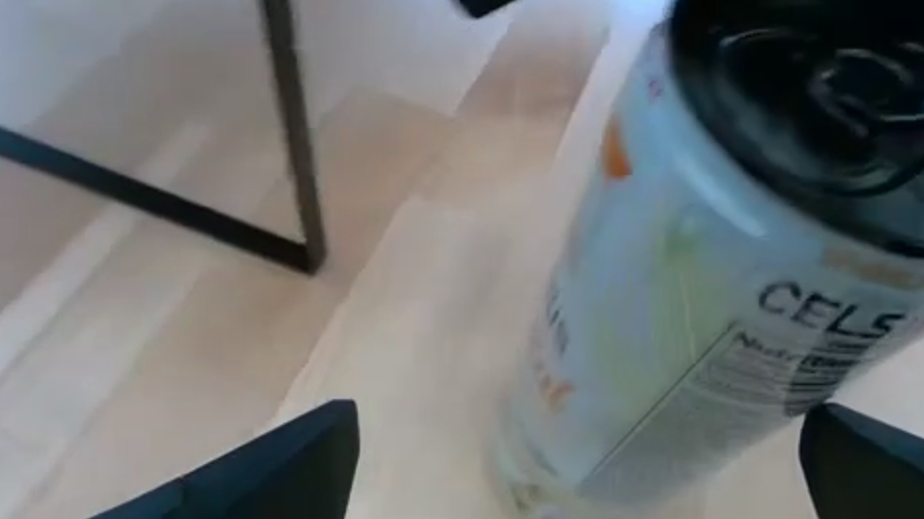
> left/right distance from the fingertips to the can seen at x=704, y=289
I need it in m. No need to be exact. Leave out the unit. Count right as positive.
0.02
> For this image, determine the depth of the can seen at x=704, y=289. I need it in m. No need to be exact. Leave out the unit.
0.10
